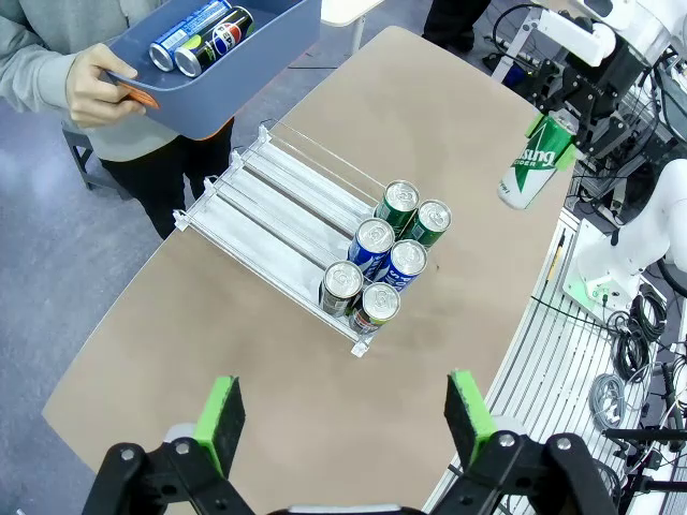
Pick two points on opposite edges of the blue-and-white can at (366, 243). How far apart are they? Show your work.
Real size ≈ 4.8 cm
Edges: (354, 236), (386, 255)
Apparent size = √((386 − 354)² + (255 − 236)²) = 37 px
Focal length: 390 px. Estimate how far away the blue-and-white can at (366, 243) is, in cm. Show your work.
Distance from the camera = focal length × real size / apparent size = 390 × 4.8 / 37 = 50.6 cm
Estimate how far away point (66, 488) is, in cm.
105.4
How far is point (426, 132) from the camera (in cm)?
77.4
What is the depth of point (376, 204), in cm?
69.2
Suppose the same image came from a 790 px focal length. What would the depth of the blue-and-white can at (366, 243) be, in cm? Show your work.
Distance from the camera = focal length × real size / apparent size = 790 × 4.8 / 37 = 102.5 cm
